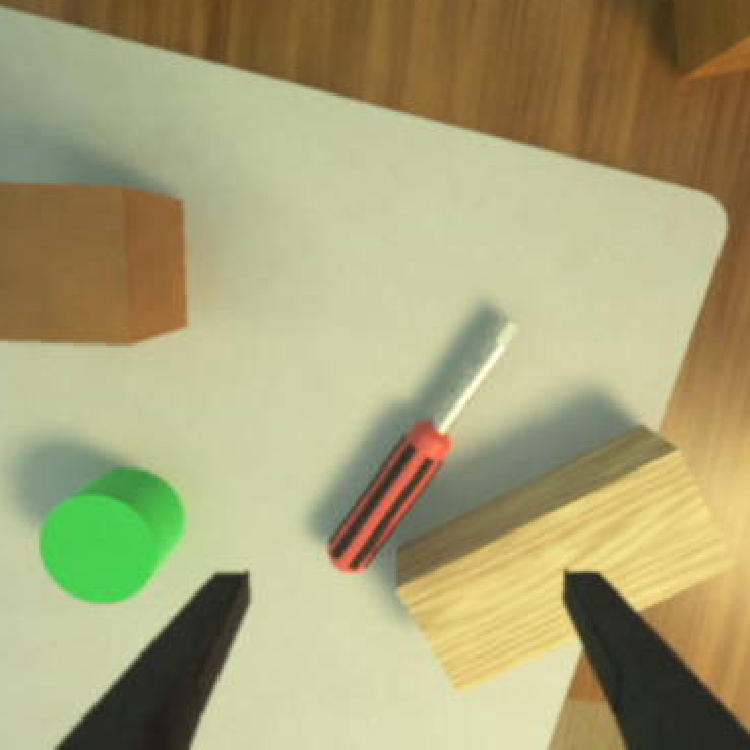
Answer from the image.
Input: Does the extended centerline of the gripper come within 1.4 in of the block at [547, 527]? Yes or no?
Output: no
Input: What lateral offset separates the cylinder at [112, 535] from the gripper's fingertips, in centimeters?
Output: left by 11.0
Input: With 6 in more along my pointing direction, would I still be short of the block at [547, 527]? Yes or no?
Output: no
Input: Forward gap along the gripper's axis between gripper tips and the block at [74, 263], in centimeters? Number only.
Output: 6.4
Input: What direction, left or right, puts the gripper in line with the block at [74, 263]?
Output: left
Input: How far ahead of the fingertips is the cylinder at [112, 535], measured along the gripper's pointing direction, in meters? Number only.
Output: 0.082
